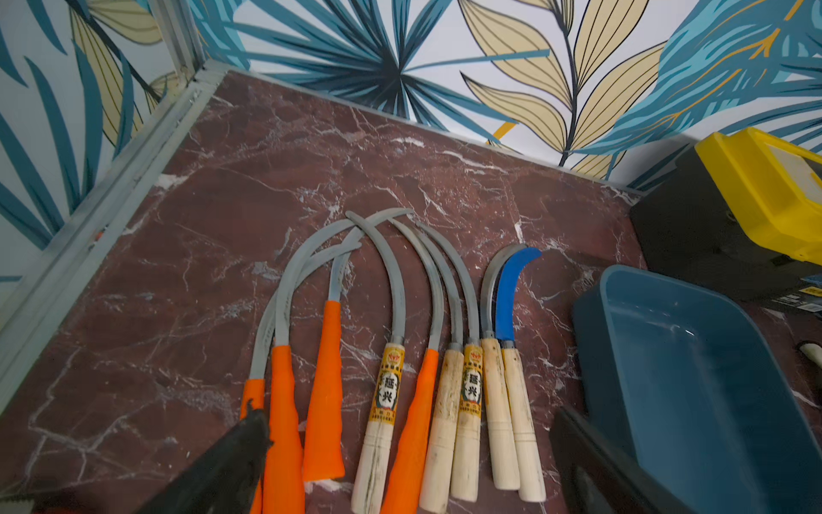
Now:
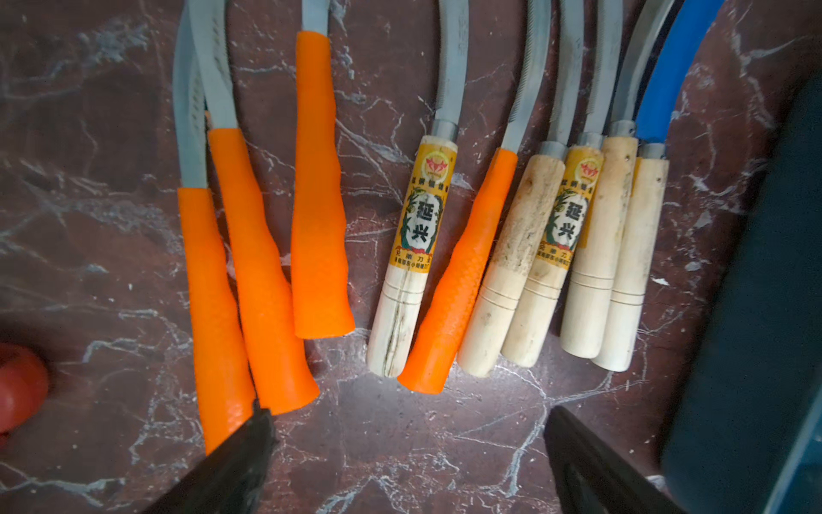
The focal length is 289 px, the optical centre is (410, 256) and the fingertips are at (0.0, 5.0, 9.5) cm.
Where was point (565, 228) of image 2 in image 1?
[471, 389]
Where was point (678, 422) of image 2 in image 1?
out of view
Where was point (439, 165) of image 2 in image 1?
[395, 357]
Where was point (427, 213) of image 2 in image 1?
[390, 384]
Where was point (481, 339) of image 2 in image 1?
[434, 476]
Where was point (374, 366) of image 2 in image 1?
[358, 504]
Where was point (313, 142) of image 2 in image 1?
[328, 350]
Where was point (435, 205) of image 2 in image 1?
[395, 379]
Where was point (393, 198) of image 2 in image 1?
[370, 380]
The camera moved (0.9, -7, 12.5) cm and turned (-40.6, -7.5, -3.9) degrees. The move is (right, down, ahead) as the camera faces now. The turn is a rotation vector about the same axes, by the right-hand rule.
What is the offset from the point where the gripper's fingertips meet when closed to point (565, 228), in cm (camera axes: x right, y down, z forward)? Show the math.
Match in image 1: (471, 389)
Lens distortion: small
Without the rotation = (471, 389) rotated by (40.6, 7.5, 3.9) degrees = (506, 180)
Disparity in x = 506 - 565 = -59 px
Pixels from centre = 506 - 410 = 96 px
Depth = (focal length * move right - pixels from centre * move ahead) / disparity = (289 * 0.9 - 96 * 12.5) / (-59) = (260.1 - 1200) / (-59) = -939.9 / (-59) = 15.9 cm
Right of the camera = (x - centre x) * depth / focal length = (565 - 410) * 15.9 / 289 = 8.5 cm
Down from the camera = (y - centre y) * depth / focal length = (228 - 256) * 15.9 / 289 = -1.5 cm
From the fingertips = (right, down, depth) - fingertips = (8.5, -1.5, 15.9) - (0.0, 5.0, 9.5) = (8.5, -6.5, 6.4) cm
Between the fingers? no
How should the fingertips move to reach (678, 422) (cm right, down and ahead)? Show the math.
Match in image 1: out of view, so can't triangulate
Depth ~ 22.3 cm
Right of the camera ~ 20.8 cm
Down from the camera ~ 12.0 cm
From the fingertips = (right, down, depth) - fingertips = (20.8, 12.0, 22.3) - (0.0, 5.0, 9.5) = (20.8, 7.0, 12.8) cm
Between the fingers? no
